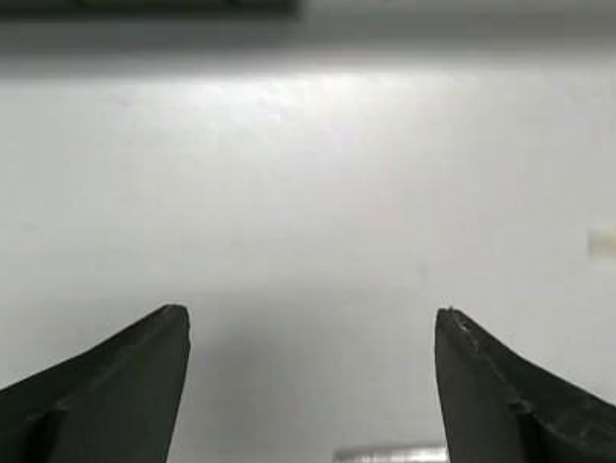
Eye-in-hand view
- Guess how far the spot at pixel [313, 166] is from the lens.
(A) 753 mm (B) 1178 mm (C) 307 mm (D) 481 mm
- (C)
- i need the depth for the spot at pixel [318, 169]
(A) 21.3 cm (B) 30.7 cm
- (B)
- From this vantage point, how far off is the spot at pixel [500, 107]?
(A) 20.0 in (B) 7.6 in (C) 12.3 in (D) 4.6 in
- (C)
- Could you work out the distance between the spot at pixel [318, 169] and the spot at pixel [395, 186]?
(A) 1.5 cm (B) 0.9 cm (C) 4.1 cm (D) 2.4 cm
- (C)
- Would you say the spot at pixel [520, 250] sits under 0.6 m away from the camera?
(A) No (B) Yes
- (B)
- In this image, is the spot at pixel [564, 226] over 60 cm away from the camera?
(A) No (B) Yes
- (A)
